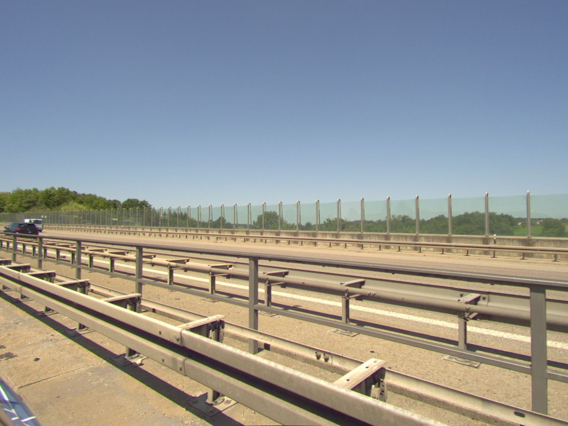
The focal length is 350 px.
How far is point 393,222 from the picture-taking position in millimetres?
24245

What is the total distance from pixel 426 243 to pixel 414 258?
8.73 feet

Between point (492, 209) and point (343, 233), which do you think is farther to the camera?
point (343, 233)

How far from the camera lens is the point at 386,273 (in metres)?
11.9

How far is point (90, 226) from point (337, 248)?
159ft

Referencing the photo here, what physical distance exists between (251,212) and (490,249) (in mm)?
20461

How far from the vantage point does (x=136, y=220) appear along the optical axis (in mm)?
47735

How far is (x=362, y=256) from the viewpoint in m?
19.9

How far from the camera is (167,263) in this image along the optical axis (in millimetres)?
6850

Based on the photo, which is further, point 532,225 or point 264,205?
point 264,205

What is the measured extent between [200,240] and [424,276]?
95.4ft

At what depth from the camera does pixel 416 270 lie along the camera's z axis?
13.0m

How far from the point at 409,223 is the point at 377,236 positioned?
2.42 meters

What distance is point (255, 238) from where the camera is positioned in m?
31.0

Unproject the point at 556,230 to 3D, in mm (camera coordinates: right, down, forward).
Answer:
(14085, 887, 18483)

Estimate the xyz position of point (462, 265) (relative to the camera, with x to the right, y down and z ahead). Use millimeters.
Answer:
(7852, 2255, 15667)

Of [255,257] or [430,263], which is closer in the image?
[430,263]

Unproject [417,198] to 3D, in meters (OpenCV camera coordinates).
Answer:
(8.64, -0.91, 23.04)

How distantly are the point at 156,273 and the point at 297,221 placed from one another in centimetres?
1956

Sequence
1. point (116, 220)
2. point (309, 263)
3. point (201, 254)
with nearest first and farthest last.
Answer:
point (309, 263) < point (201, 254) < point (116, 220)

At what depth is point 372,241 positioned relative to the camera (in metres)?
24.5

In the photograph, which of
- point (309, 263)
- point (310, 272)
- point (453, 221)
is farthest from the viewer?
point (453, 221)

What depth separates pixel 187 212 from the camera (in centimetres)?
3990
